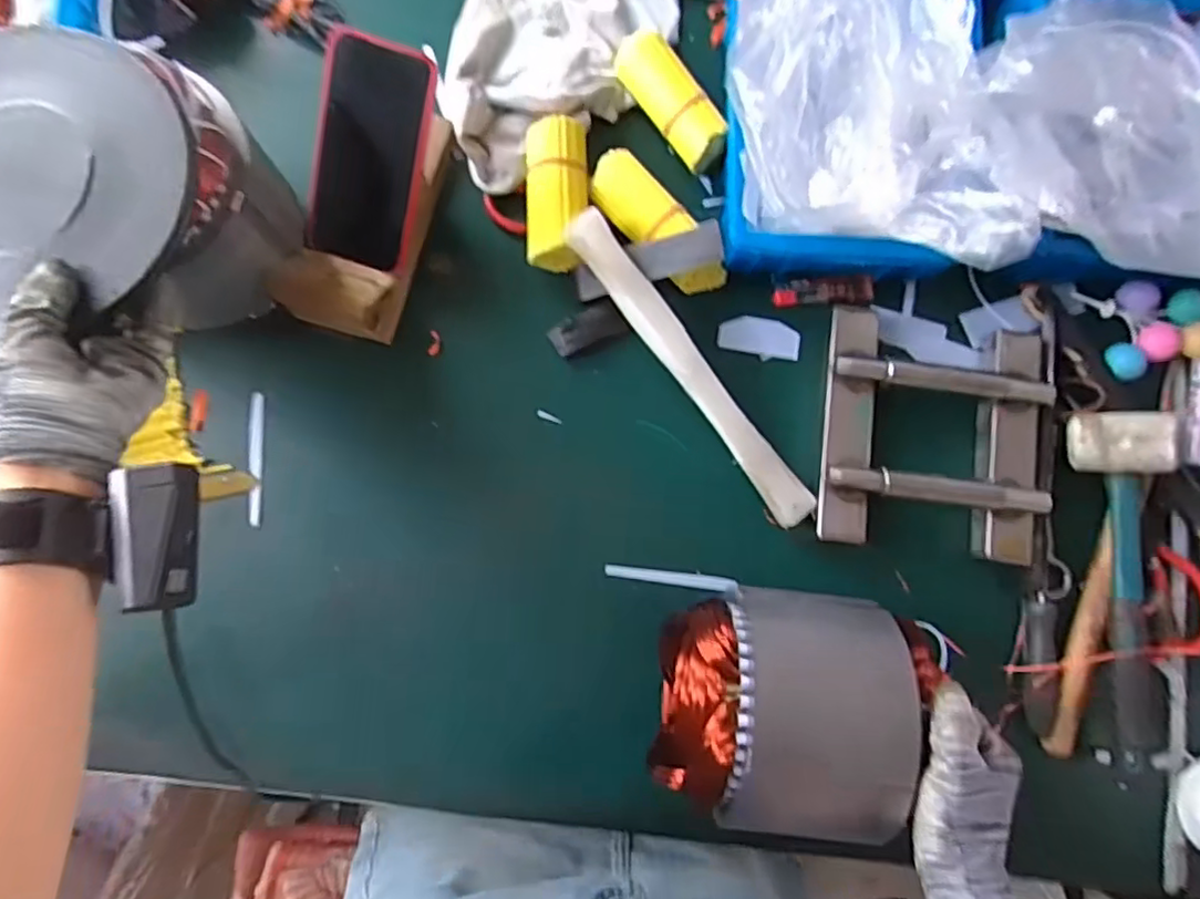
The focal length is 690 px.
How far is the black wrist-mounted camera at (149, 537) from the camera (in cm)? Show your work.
Edge pixels: (153, 465), (157, 610)
Actual size ~ 7.1 cm
Size in pixels = sqrt((157 - 153)**2 + (610 - 465)**2) = 145 px
Distance from the camera = focal length * actual size / size in pixels = 690 * 7.1 / 145 = 33.8 cm
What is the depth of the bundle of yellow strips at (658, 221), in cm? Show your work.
Edge pixels: (597, 162), (717, 289)
Actual size ~ 14.8 cm
Size in pixels = sqrt((717 - 597)**2 + (289 - 162)**2) = 175 px
Distance from the camera = focal length * actual size / size in pixels = 690 * 14.8 / 175 = 58.4 cm
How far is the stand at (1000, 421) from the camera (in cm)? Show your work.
Edge pixels: (859, 307), (859, 544)
Actual size ~ 19.1 cm
Size in pixels = 544 - 307 = 237 px
Distance from the camera = focal length * actual size / size in pixels = 690 * 19.1 / 237 = 55.6 cm
